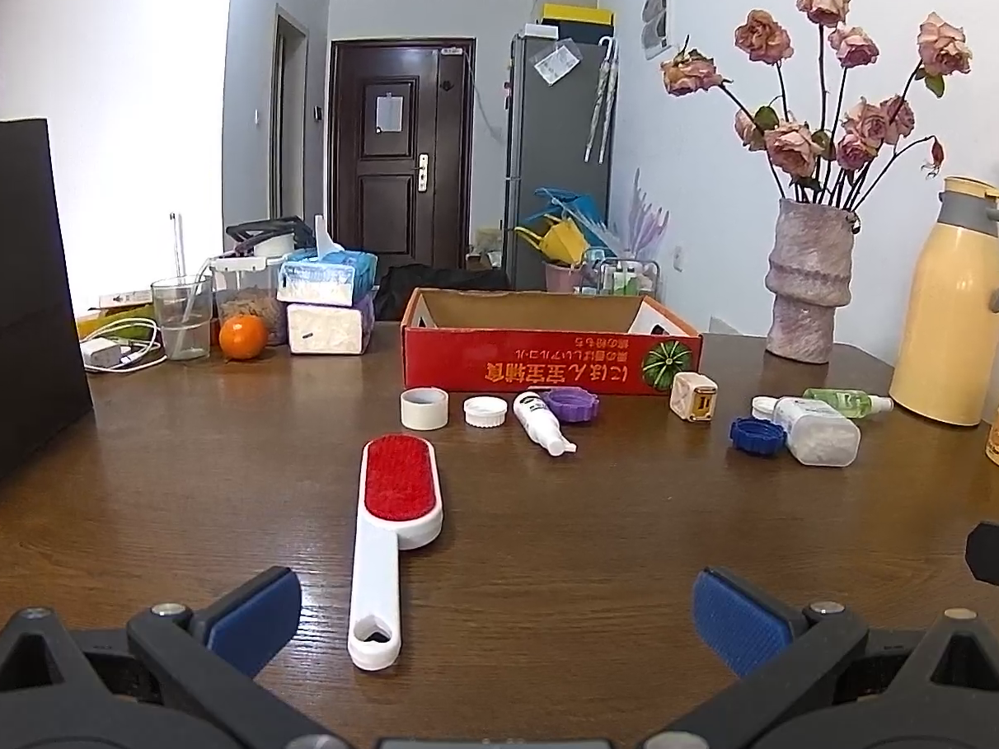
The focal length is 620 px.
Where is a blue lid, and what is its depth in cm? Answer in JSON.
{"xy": [756, 437], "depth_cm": 53.2}
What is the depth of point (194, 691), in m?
0.067
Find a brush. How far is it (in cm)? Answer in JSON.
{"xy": [399, 516], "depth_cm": 37.5}
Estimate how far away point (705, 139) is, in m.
1.836
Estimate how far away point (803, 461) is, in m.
0.516
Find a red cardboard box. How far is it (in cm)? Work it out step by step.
Pixel: (462, 341)
Endpoints: (402, 338), (701, 349)
Size in the image = √((701 - 402)² + (349 - 338)²) = 299 px
True size ≈ 32.3 cm
Distance from the camera = focal length · true size / size in the image = 620 · 32.3 / 299 = 67.0 cm
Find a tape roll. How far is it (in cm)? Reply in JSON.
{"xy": [421, 404], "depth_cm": 58.4}
